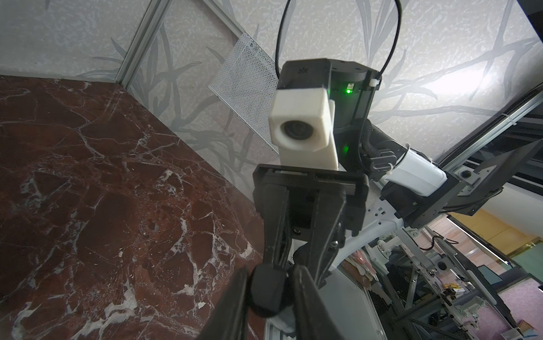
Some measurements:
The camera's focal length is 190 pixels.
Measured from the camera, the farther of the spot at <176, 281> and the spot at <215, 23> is the spot at <215, 23>.
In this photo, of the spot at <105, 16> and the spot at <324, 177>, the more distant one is the spot at <105, 16>.
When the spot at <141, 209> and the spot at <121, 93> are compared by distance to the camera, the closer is the spot at <141, 209>.
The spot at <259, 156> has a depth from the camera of 29.3 inches.
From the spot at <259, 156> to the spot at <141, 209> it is 17.2 inches.
